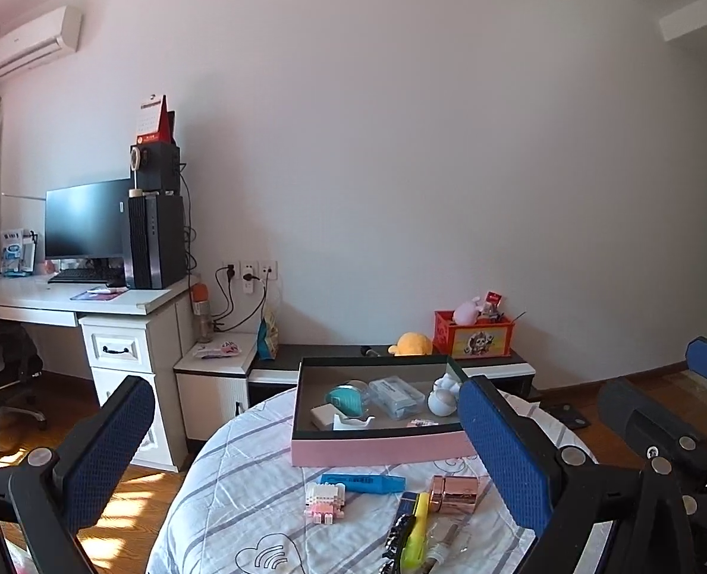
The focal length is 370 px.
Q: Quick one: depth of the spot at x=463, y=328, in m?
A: 1.520 meters.
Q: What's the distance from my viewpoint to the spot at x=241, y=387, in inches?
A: 51.6 inches.
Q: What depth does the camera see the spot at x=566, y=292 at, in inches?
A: 69.7 inches.
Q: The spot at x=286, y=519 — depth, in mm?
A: 340 millimeters.
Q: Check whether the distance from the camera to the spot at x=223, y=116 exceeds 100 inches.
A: No.
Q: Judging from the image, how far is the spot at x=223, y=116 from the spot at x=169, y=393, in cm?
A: 123.8 centimeters.
